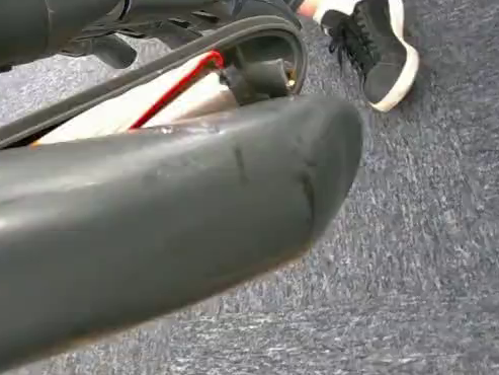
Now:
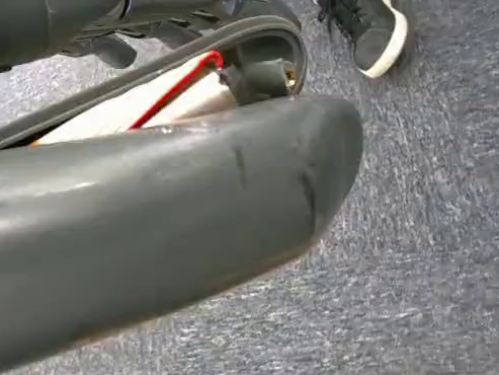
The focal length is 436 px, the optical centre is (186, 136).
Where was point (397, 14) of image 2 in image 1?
[408, 48]
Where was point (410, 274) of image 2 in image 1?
[415, 317]
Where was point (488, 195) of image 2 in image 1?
[498, 240]
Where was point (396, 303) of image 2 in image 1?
[399, 347]
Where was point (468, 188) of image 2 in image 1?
[477, 231]
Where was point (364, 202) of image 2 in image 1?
[370, 238]
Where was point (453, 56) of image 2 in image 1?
[466, 93]
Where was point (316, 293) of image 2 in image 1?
[316, 330]
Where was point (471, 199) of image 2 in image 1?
[480, 243]
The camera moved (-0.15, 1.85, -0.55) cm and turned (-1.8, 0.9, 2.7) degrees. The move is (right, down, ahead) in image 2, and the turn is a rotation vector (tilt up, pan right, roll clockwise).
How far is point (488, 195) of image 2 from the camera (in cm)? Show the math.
Match in image 1: (498, 240)
Lens distortion: small
Without the rotation = (498, 240) rotated by (1.8, -0.9, -2.7) degrees = (490, 210)
Shift in y = 210 − 195 = 15 px
Pixels from centre = 210 − 136 = 74 px
Depth = (focal length × move down − pixels from centre × move ahead) / shift = (436 × 1.85 − 74 × (-0.55)) / 15 = (806.6 − (-40.7)) / 15 = 847.3 / 15 = 56.5 cm
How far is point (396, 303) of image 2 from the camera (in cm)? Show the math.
Match in image 1: (399, 347)
Lens distortion: small
Without the rotation = (399, 347) rotated by (1.8, -0.9, -2.7) degrees = (397, 319)
Shift in y = 319 − 303 = 16 px
Pixels from centre = 319 − 136 = 183 px
Depth = (focal length × move down − pixels from centre × move ahead) / shift = (436 × 1.85 − 183 × (-0.55)) / 16 = (806.6 − (-100.65)) / 16 = 907.25 / 16 = 56.7 cm
